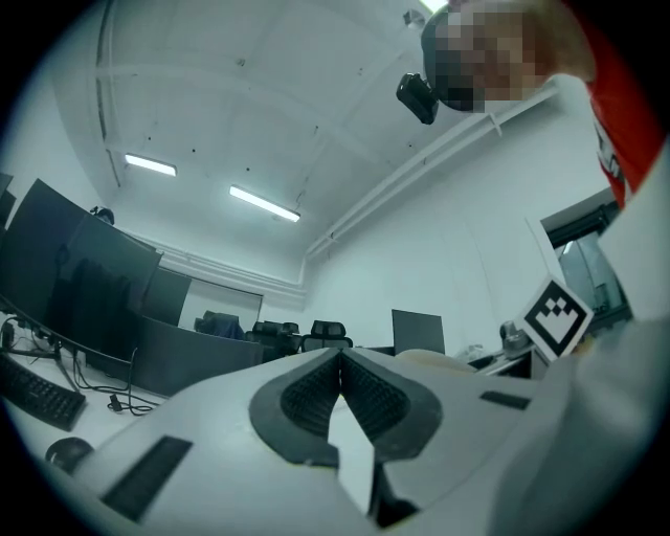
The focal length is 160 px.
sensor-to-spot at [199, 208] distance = 9.2ft
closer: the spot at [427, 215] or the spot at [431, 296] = The spot at [431, 296]
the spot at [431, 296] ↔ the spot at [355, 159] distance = 6.9ft
